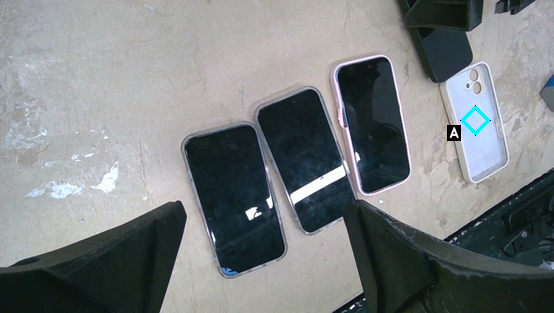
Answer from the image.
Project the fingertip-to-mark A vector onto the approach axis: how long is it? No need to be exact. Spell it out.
Twenty-one centimetres

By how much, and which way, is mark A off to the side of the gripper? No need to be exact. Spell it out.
Twenty-seven centimetres right

